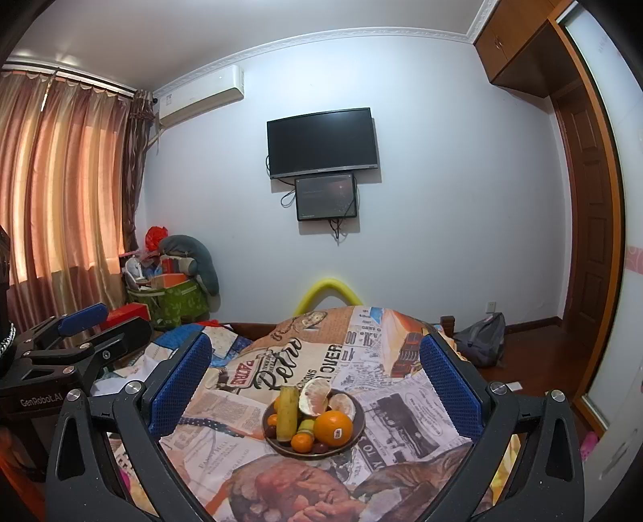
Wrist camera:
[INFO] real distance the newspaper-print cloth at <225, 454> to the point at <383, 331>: 24 inches
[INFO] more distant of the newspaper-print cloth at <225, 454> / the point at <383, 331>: The point at <383, 331>
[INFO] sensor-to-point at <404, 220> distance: 61 inches
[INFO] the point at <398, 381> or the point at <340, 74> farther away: The point at <340, 74>
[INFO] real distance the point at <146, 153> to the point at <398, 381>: 105 inches
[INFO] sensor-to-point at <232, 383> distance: 21 inches
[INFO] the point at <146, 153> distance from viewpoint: 73 inches
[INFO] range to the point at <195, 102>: 60 inches
